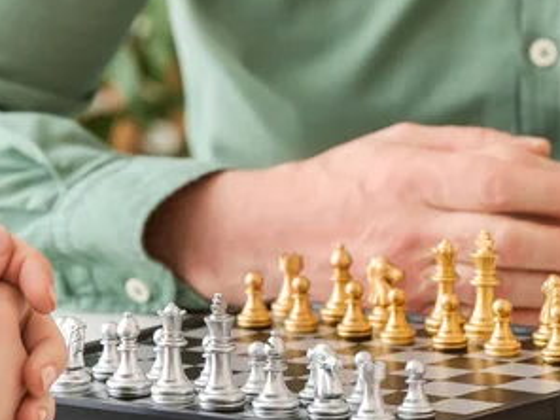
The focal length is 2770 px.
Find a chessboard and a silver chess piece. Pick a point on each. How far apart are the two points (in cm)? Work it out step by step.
Chessboard: at (396, 375), depth ≈ 110.5 cm
Silver chess piece: at (220, 364), depth ≈ 104.6 cm
Offset in the image plane ≈ 7.0 cm
Depth offset = 110.5 − 104.6 = 5.9 cm
Distance = √(offset in the image plane² + depth offset²) = √(7.0² + 5.9²) = 9.2 cm
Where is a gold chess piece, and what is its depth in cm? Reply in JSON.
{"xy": [483, 290], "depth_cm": 123.1}
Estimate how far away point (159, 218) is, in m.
1.43
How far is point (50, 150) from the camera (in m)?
1.47
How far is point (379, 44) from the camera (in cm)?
161.9
